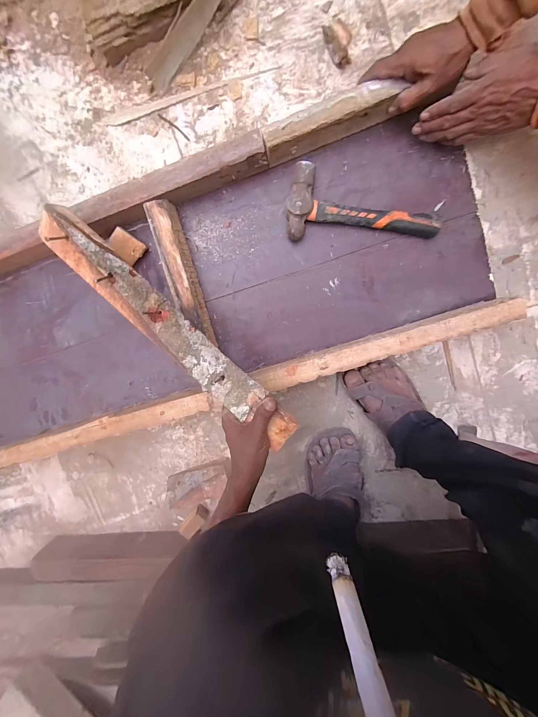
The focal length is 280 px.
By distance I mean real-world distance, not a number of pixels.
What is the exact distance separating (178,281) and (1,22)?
578 mm

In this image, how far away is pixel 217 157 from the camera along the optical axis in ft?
1.391

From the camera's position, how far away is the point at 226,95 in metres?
0.465

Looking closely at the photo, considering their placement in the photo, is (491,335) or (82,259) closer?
(82,259)

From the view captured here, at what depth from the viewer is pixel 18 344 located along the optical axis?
1.870ft

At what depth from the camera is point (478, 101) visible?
0.357 metres

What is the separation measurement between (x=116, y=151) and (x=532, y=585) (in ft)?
2.638

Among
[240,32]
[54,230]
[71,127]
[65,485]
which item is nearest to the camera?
[54,230]

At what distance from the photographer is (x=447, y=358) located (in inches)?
20.94

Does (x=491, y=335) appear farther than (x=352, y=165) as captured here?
Yes

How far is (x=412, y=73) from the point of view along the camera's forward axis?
14.46 inches

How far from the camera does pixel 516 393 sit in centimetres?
53.5

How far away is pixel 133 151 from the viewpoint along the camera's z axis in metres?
0.496

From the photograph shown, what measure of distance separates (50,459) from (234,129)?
794 millimetres

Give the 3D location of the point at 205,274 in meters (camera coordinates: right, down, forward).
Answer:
(-0.122, -0.160, 0.513)

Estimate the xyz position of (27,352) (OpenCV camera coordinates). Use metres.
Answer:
(-0.507, -0.016, 0.569)

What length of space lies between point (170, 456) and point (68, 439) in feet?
0.671

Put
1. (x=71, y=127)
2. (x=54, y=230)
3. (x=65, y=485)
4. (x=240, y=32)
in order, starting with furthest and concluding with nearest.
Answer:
1. (x=65, y=485)
2. (x=71, y=127)
3. (x=240, y=32)
4. (x=54, y=230)

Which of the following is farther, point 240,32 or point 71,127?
point 71,127

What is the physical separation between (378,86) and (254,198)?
23.7 centimetres

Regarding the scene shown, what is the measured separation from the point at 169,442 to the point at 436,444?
50.8 cm

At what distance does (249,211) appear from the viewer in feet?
1.598

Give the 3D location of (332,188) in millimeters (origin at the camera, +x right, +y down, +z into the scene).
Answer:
(110, -298, 469)
